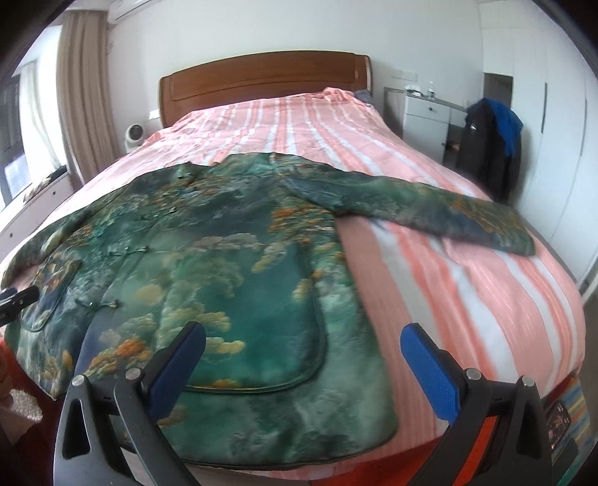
depth of the spot at pixel 233,197 (inches)	12.7
distance camera to the spot at pixel 240,222 (inches)	10.5
the spot at pixel 353,157 observed depth (inches)	22.4
